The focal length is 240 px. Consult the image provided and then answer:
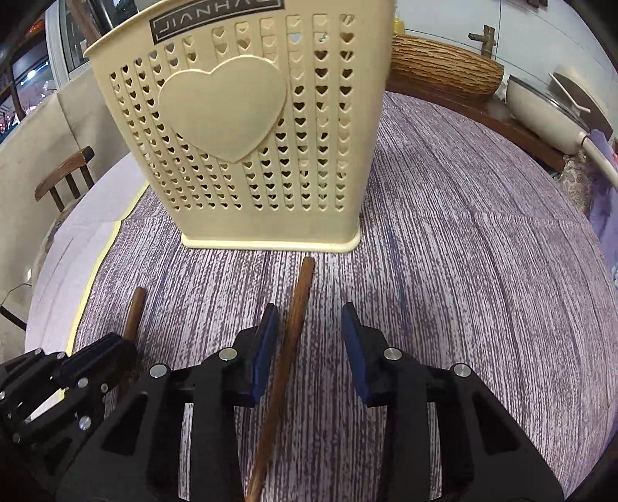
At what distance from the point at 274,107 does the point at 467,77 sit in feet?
1.992

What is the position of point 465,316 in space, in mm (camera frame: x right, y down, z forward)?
(96, 41, 120)

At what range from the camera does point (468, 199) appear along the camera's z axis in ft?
0.599

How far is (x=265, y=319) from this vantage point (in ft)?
0.337

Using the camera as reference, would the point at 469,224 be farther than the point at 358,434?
Yes

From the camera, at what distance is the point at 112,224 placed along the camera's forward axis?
183mm

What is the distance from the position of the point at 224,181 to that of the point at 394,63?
0.657 metres

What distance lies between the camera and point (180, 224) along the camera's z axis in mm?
146

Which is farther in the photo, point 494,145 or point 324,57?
point 494,145

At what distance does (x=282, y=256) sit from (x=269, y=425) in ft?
0.334

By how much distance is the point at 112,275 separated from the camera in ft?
0.478

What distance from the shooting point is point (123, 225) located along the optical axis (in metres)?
0.180

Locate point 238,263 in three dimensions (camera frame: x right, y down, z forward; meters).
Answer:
(-0.047, 0.009, 0.150)

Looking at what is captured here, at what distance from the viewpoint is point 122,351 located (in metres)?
0.096

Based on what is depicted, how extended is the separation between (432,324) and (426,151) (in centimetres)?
20.2

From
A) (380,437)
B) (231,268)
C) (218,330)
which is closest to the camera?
(380,437)

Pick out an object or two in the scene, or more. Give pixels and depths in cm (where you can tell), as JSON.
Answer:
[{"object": "ribbed woven basket", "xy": [440, 69], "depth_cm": 38.2}, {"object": "cream plastic utensil holder", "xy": [247, 128], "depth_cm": 8.7}, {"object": "white pan", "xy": [541, 112]}]

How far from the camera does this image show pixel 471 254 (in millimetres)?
146
